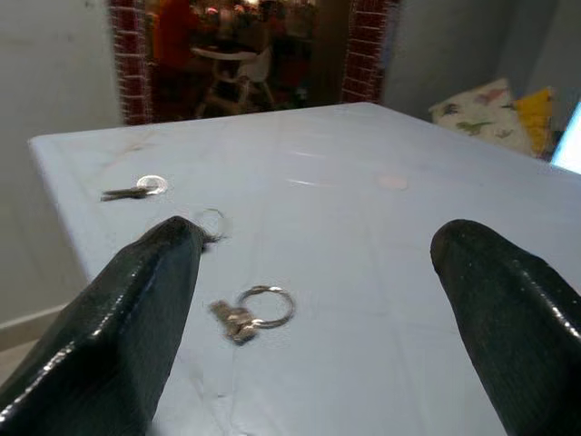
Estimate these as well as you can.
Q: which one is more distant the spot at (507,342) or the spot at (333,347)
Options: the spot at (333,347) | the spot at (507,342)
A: the spot at (333,347)
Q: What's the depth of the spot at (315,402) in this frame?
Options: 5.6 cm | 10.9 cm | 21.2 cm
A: 21.2 cm
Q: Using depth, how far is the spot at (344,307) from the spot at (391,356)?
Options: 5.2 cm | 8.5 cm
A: 5.2 cm
